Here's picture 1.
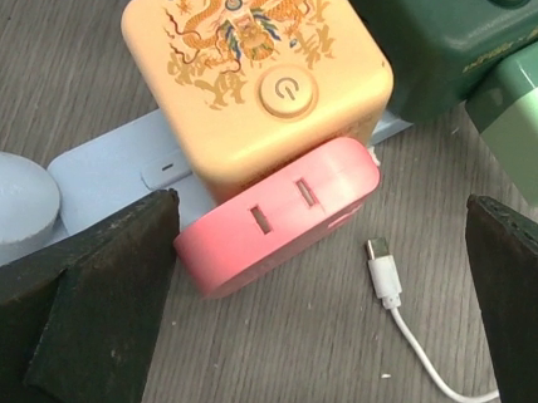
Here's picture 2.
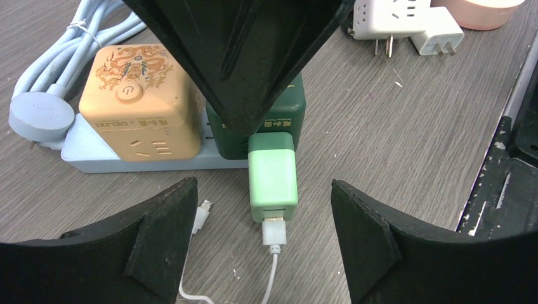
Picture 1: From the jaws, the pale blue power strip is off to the left as seen in the photo.
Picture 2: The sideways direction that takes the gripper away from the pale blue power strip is right.
